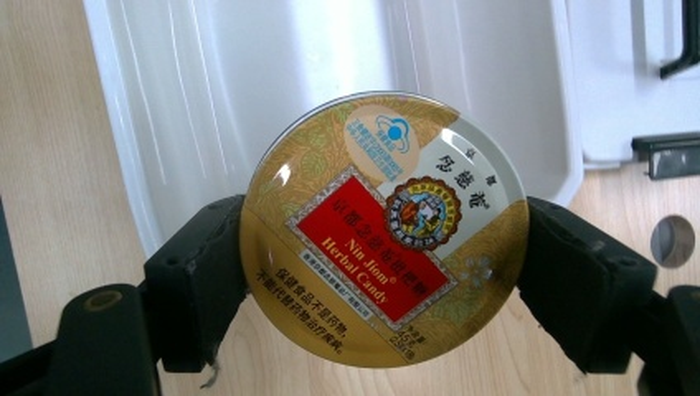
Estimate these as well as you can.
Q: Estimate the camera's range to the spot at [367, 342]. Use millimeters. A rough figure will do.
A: ~88mm
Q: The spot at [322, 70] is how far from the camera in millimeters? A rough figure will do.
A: ~253mm
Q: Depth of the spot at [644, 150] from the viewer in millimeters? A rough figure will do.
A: ~281mm
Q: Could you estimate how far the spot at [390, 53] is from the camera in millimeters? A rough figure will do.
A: ~262mm
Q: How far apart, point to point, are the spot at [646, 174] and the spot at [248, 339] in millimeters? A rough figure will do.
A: ~358mm
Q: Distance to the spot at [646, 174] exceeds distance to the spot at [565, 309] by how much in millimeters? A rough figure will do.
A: ~237mm
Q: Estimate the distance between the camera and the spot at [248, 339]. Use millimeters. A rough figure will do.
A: ~253mm
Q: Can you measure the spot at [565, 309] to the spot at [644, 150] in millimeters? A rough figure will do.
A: ~285mm
